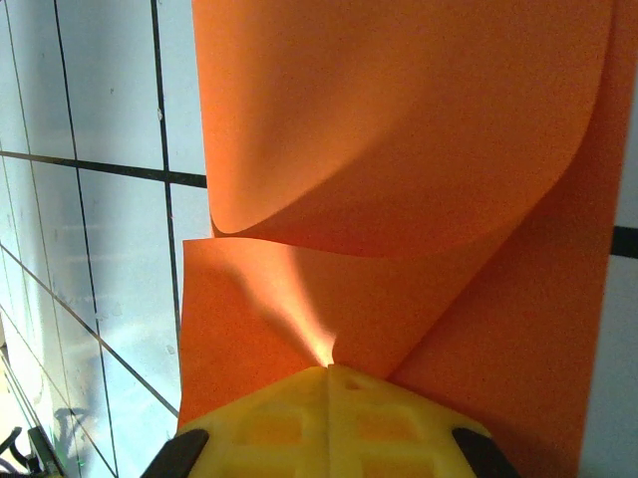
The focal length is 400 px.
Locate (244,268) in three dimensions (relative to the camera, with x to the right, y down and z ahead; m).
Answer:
(-0.020, 0.007, 0.107)

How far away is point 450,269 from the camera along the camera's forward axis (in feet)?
0.22

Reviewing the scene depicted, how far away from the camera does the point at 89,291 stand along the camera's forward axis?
0.737 ft

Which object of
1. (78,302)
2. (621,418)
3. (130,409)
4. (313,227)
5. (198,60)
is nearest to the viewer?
(621,418)

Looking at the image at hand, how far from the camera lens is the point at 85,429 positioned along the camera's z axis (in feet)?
0.97

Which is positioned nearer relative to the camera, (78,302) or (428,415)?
(428,415)

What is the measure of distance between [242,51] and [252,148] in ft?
0.08

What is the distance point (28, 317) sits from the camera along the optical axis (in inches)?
14.97

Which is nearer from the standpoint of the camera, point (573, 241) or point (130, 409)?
point (573, 241)

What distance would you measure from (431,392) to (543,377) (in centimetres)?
2.1

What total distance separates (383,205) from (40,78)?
0.787 feet

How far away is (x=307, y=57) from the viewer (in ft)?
0.27

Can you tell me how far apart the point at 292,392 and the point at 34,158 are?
0.902 ft

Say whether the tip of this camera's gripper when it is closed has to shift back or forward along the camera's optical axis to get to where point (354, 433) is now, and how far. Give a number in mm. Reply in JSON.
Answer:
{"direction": "back", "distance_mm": 29}

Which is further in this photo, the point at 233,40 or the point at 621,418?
the point at 233,40

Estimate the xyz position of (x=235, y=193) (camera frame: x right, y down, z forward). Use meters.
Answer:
(-0.023, -0.014, 0.109)

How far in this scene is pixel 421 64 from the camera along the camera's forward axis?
6.7cm

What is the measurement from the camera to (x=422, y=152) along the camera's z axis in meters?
0.07

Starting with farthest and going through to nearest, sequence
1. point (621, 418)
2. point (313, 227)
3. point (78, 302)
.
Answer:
point (78, 302) > point (313, 227) > point (621, 418)

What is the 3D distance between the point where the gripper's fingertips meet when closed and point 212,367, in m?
0.04

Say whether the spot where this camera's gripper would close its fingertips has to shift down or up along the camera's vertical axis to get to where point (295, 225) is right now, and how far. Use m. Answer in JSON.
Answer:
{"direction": "up", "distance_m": 0.039}

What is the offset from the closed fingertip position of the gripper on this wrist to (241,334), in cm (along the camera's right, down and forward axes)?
(-2.4, -0.9, 1.8)

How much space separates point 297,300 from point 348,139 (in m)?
0.04

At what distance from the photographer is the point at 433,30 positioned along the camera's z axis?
0.06 metres

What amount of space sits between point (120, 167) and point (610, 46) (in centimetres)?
16.6

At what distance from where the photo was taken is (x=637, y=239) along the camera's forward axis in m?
0.05

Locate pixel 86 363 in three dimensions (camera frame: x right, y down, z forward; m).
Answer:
(-0.153, 0.080, 0.257)
